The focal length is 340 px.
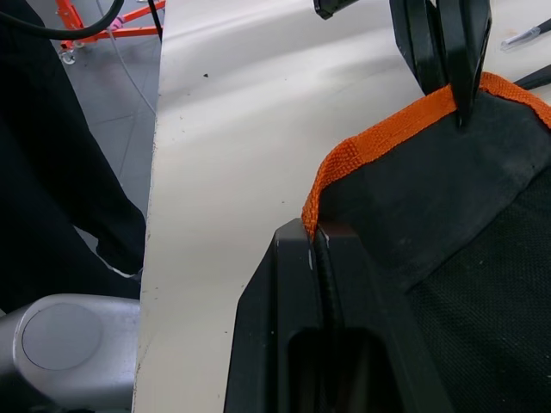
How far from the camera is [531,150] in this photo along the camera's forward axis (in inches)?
5.23

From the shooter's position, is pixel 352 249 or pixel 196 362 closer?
pixel 352 249

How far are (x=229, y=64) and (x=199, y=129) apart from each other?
7.4cm

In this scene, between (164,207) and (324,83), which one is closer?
(164,207)

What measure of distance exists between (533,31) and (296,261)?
9.23 inches

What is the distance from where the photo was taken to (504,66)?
0.18 meters

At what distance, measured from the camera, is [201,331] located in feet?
0.40

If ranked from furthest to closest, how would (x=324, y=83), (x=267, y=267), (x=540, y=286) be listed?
(x=324, y=83) > (x=540, y=286) > (x=267, y=267)

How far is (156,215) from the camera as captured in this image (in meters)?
0.17

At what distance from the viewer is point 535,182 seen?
0.420 feet

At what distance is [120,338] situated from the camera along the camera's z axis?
29.3 cm

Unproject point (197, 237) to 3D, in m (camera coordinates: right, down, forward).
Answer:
(-0.035, 0.015, 0.152)

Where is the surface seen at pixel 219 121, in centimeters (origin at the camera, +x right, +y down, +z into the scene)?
(-3.4, -5.1, 20.7)

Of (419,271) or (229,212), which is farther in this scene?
(229,212)

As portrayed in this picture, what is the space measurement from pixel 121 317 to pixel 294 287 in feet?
0.96

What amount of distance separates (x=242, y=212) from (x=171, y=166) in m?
0.06

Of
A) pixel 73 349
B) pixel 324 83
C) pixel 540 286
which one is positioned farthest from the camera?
pixel 73 349

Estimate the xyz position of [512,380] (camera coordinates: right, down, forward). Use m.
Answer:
(0.064, 0.048, 0.090)

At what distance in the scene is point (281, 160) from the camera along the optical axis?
0.564ft

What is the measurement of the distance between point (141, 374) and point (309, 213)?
8.6 cm

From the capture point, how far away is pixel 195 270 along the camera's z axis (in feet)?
0.46

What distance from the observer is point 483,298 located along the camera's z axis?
0.10 metres

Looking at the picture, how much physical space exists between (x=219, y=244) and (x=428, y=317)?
3.35 inches
